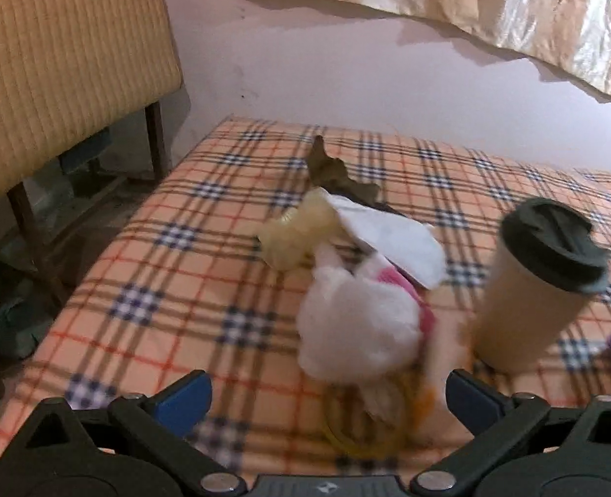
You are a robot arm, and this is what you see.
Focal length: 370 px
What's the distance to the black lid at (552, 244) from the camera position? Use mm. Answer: 182
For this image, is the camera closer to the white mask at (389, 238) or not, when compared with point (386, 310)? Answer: No.
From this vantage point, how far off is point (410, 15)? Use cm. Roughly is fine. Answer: 85
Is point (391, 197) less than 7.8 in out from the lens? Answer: No.
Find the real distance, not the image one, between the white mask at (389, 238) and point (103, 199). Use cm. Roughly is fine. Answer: 112
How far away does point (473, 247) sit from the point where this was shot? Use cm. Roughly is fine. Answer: 38
